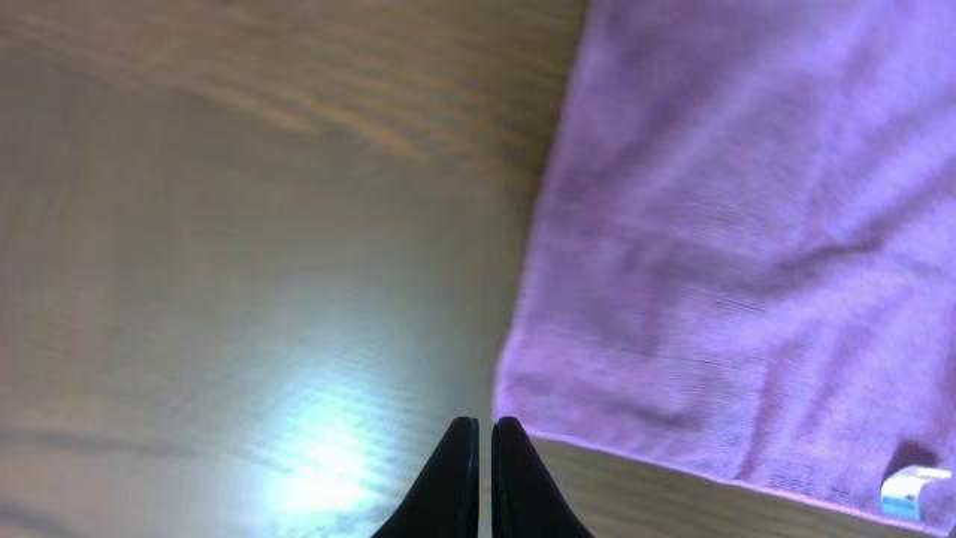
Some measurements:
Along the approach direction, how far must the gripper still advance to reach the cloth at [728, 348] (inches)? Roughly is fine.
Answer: 6 in
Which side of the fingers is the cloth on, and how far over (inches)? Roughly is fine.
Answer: 5 in to the right
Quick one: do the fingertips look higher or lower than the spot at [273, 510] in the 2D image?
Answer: higher
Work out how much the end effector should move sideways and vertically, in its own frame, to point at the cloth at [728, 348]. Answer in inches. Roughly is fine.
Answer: 5 in to the right, then 3 in down
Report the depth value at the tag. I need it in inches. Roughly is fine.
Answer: 11 in
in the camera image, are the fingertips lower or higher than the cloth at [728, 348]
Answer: lower
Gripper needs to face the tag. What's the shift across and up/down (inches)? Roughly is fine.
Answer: 9 in to the right, then 6 in down
